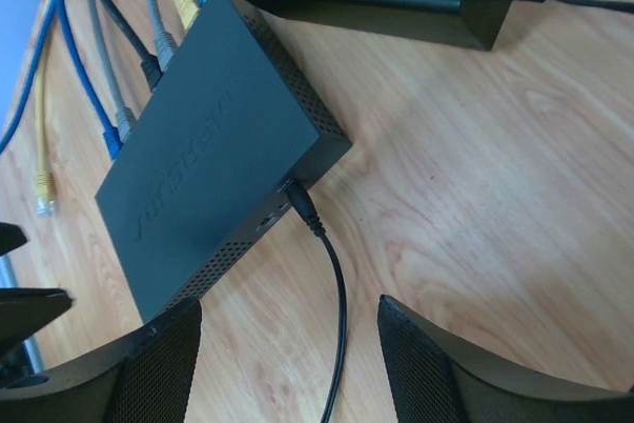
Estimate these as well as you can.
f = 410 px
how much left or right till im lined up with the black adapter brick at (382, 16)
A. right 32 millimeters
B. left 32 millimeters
A
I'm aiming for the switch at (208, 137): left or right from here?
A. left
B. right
A
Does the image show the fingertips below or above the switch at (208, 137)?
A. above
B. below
B
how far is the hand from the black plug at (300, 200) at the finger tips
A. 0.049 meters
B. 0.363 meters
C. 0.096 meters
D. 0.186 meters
A
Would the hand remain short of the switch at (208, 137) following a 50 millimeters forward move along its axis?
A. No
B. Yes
B
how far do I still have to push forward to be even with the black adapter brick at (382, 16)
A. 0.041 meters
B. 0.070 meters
B
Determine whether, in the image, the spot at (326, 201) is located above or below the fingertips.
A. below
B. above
B
